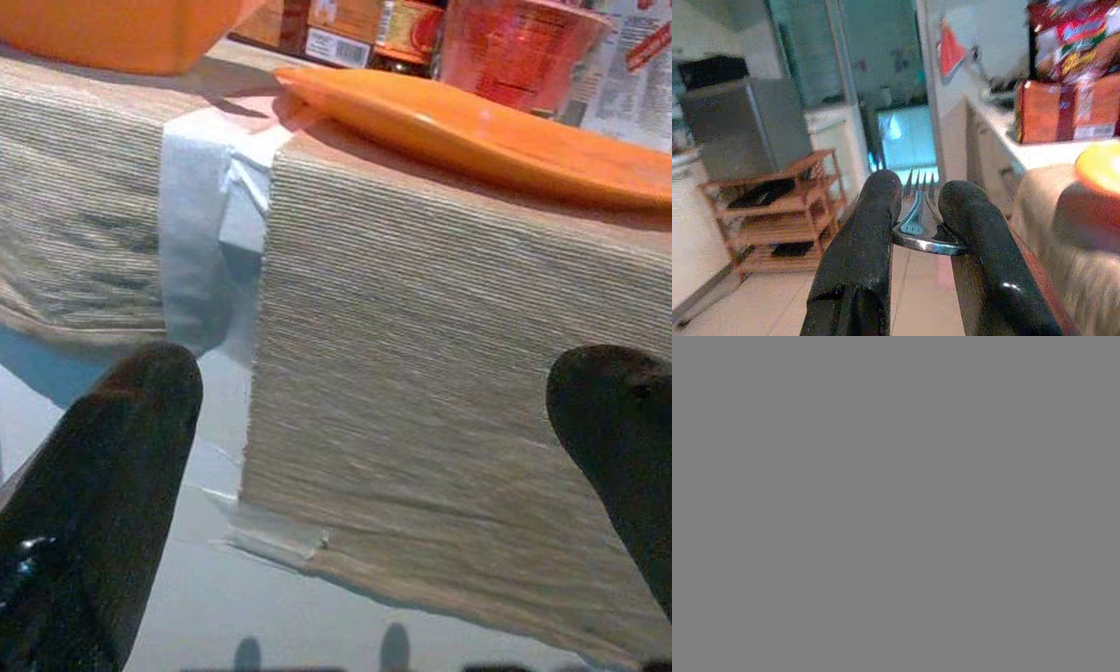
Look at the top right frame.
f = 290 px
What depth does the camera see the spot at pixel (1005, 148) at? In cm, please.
60.6 cm.
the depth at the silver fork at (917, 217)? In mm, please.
100 mm.
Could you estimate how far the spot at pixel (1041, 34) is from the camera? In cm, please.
50.5 cm.
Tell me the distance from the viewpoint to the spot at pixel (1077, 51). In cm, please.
49.2 cm.
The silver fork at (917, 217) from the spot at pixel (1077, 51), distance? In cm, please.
53.9 cm.
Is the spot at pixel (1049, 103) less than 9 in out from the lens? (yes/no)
No.
